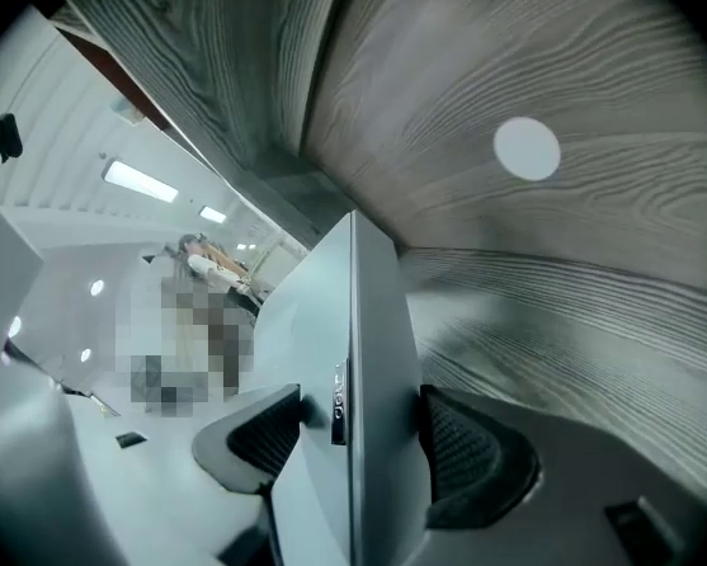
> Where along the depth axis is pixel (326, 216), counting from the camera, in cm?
Approximately 36.3 cm.
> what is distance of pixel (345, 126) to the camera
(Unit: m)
0.199 m.
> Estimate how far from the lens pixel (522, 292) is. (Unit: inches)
I'd estimate 6.1 in.
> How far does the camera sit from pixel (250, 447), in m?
About 0.050 m from the camera.
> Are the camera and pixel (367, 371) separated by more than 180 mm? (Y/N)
N
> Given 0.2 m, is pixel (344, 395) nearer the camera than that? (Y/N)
Y
